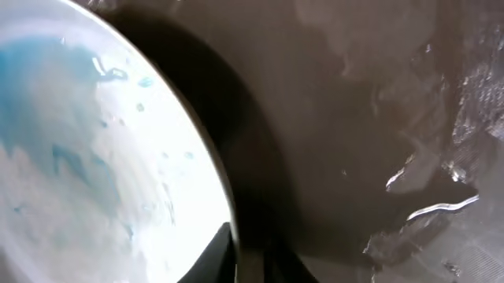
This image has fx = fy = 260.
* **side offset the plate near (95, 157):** Left by 66 mm.
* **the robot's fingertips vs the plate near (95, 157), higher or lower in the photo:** Lower.
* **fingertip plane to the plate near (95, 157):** 24 mm.
